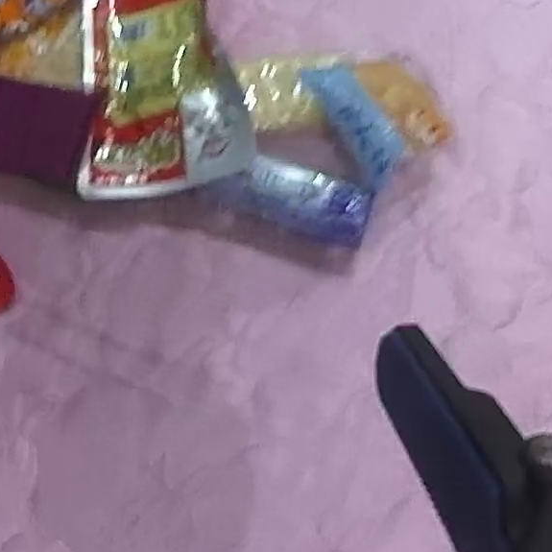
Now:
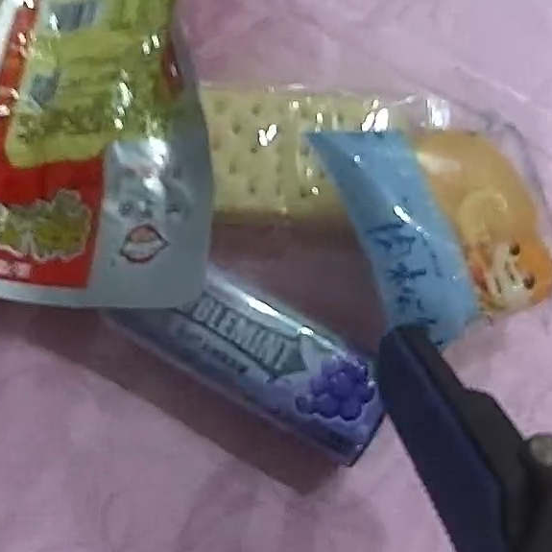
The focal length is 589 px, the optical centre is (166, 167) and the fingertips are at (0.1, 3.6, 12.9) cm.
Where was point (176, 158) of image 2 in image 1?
[222, 98]
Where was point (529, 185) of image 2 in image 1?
[424, 83]
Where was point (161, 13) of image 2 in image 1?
[191, 23]
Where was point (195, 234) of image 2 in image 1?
[244, 134]
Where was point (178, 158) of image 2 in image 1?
[223, 98]
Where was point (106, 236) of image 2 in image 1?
[191, 147]
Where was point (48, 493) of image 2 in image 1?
[182, 312]
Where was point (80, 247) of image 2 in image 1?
[175, 157]
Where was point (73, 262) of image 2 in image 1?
[173, 166]
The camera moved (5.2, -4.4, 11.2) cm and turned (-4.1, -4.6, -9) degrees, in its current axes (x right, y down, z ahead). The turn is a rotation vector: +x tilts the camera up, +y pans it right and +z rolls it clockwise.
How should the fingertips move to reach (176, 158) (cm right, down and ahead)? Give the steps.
Match in image 1: (222, 98)
Lens distortion: small
Without the rotation = (222, 98) rotated by (4.1, 4.6, 9) degrees = (285, 68)
Disparity in x = 285 − 176 = 109 px
Pixels from centre = 285 − 166 = 119 px
Depth = (focal length × move right − pixels from centre × move ahead) / disparity = (589 × 5.2 − 119 × 11.2) / 109 = (3062.8 − 1332.8) / 109 = 1730 / 109 = 15.9 cm
Right of the camera = (x − centre x) × depth / focal length = (176 − 166) × 15.9 / 589 = 0.3 cm
Down from the camera = (y − centre y) × depth / focal length = (158 − 167) × 15.9 / 589 = -0.2 cm
Offset = (right, down, depth) − fingertips = (0.3, -0.2, 15.9) − (0.1, 3.6, 12.9) = (0.2, -3.8, 3.0) cm
Would closing now pinch that exact spot? no
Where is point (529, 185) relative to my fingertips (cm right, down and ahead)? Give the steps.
Match in image 1: (424, 83)
Lens distortion: too large to triangulate
Depth ≈ 15.7 cm
Right of the camera ≈ 11.2 cm
Down from the camera ≈ 0.6 cm
Offset = (right, down, depth) − fingertips = (11.2, 0.6, 15.7) − (0.1, 3.6, 12.9) = (11.1, -3.0, 2.8) cm
Would closing now pinch that exact spot? no
